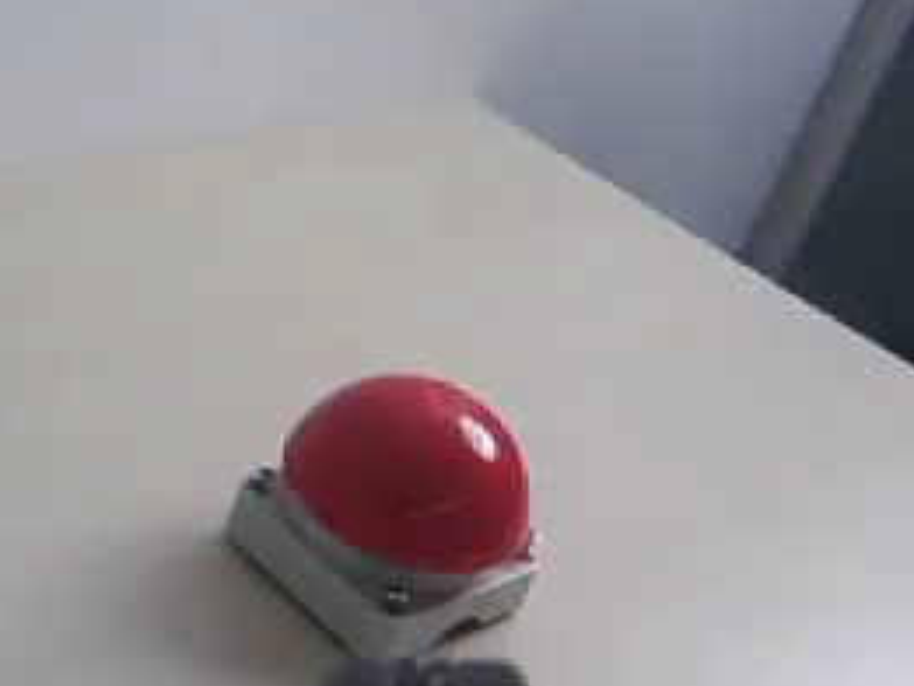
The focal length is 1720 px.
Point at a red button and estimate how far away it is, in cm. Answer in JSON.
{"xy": [404, 467], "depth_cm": 57.8}
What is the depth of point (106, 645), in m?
0.546
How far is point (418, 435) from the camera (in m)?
0.584
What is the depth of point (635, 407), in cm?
79.6
